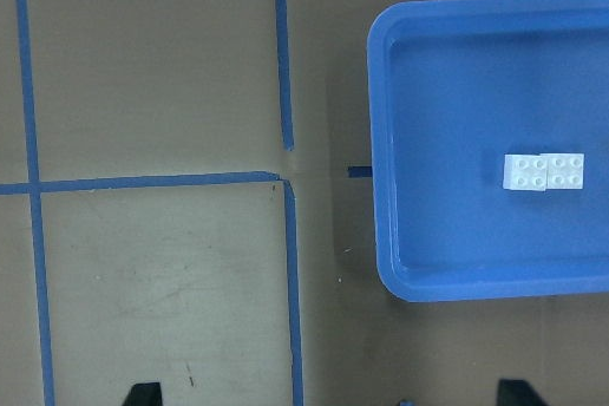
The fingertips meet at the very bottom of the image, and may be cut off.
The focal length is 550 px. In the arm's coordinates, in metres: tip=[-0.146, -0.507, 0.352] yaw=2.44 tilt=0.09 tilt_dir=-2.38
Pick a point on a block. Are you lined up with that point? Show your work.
Block: at (524, 170)
Where the gripper would land: (302, 243)
Gap right in the picture ≈ 0.200 m
Gap up in the picture ≈ 0.063 m
Picture right, in the arm's axes = (cos(yaw), sin(yaw)) = (cos(2.44), sin(2.44)) = (-0.764, 0.645)
Picture up, in the arm's axes = (-sin(yaw), cos(yaw)) = (-0.645, -0.764)
Move = gap right × picture right + gap up × picture up = 0.200 × (-0.764, 0.645) + 0.063 × (-0.645, -0.764) = (-0.193, 0.081) m
Goal = tip + move = (-0.146, -0.507) + (-0.193, 0.081) = (-0.339, -0.426) m
Length of the move = √((-0.193)² + 0.081²) = 0.209 m
Lined up (within 0.02 m)? 0.209 ≥ 0.02, so no
